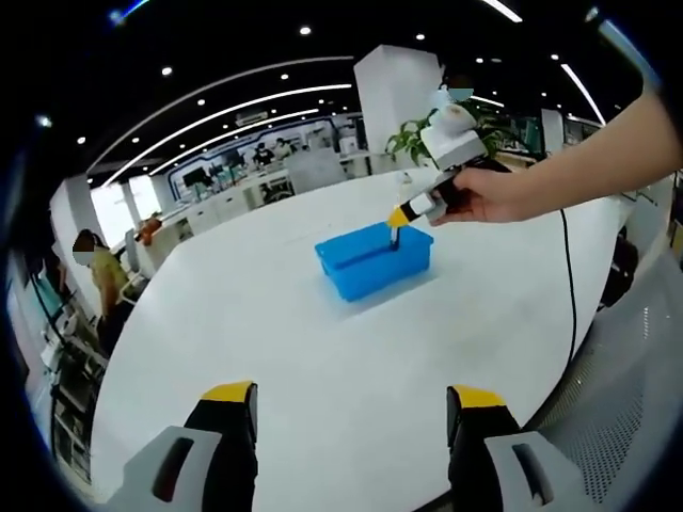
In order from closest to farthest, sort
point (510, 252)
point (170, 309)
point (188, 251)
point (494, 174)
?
point (494, 174) < point (510, 252) < point (170, 309) < point (188, 251)

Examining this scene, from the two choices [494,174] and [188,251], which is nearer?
[494,174]

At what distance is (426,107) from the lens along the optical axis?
2.426 metres

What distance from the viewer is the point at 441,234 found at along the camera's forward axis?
1.499ft

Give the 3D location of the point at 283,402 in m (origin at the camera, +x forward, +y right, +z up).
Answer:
(0.209, -0.077, -0.137)

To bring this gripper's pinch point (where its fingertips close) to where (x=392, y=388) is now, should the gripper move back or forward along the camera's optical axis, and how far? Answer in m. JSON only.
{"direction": "forward", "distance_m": 0.092}

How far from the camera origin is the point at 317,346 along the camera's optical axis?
271 mm

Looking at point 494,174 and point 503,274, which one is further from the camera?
point 503,274

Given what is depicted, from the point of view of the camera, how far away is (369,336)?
0.887ft

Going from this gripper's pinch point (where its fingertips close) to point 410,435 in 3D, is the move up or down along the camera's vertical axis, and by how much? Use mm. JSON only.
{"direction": "down", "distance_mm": 85}

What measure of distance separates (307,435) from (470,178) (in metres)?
0.319

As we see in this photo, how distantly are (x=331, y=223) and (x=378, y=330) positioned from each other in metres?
0.410

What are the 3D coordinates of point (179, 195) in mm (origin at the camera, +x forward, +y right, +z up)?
(4104, -4349, 2012)

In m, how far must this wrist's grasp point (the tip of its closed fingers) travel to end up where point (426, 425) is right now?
0.112

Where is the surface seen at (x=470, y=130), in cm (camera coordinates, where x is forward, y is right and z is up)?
(18.8, 12.9, 16.3)

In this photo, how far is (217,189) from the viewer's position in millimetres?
4389

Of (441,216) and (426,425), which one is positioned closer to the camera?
(426,425)

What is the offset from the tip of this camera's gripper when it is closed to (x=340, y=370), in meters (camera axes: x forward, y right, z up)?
(0.121, -0.018, -0.047)

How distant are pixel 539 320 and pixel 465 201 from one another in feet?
0.628

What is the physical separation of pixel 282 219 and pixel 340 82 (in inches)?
183.83

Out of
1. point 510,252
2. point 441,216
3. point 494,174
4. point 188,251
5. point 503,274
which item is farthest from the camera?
point 188,251

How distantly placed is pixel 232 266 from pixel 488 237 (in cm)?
60.7

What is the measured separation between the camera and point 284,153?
459.1 centimetres

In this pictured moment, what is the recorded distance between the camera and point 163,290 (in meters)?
0.490

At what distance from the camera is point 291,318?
32.1 centimetres

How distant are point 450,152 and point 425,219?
13.29 inches

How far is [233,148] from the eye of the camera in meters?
4.142
